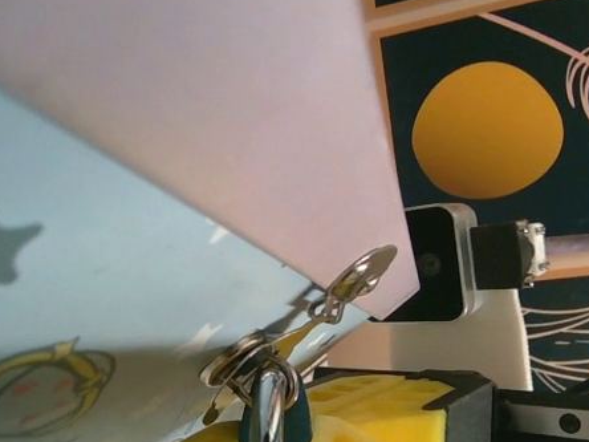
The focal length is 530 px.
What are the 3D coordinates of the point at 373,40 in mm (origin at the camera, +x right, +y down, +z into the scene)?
(107, -245, 744)

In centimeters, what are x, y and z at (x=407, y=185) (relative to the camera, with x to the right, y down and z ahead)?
(15.0, -4.6, 71.1)

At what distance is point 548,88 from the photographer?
0.679 metres

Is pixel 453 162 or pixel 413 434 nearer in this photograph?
pixel 413 434

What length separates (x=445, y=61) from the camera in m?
0.716

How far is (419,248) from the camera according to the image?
0.636 feet

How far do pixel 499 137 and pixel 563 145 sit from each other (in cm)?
7.4

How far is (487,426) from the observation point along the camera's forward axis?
0.145 metres

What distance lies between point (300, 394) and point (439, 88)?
688 mm

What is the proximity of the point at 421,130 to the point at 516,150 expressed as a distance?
121 mm

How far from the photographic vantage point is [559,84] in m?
0.677

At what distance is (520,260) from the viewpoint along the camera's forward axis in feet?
0.614

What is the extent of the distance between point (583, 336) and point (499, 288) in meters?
0.540

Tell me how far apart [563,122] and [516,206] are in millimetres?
115

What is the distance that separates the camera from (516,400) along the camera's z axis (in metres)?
0.172

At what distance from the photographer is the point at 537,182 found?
0.670 metres

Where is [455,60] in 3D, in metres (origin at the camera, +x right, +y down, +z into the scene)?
(0.210, -0.208, 0.713)

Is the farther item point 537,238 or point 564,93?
point 564,93

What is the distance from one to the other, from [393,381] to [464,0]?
68.2 centimetres

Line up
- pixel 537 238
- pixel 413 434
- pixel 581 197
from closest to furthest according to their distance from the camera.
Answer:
pixel 413 434
pixel 537 238
pixel 581 197

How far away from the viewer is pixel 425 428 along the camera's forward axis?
4.64 inches

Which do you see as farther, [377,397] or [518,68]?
[518,68]

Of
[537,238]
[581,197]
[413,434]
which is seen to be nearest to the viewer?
[413,434]
